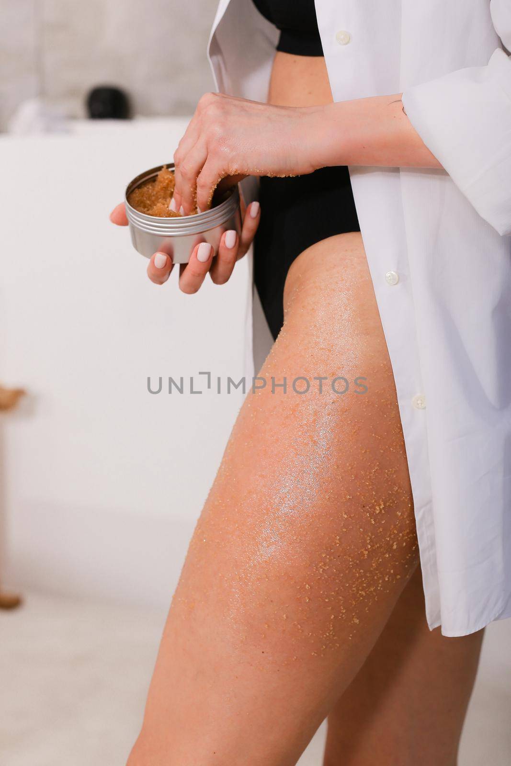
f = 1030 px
The metal tin located at <181, 227> and the point at <424, 397>: distance in cm?
=> about 22.1 cm
How far off is the metal tin from whoever took this picture in cm?
=> about 76.0 cm
Give me the range from the camera to the point at <441, 393>. I need it in cm.
=> about 68.8 cm
Estimate the camera's range to the point at <424, 397>. I need it in cm.
=> about 69.0 cm
Please give distance of the point at <441, 393> from the point at <333, 221>. I need it in cm.
=> about 15.4 cm
distance from camera to the point at <301, 225> in cm?
=> about 77.0 cm
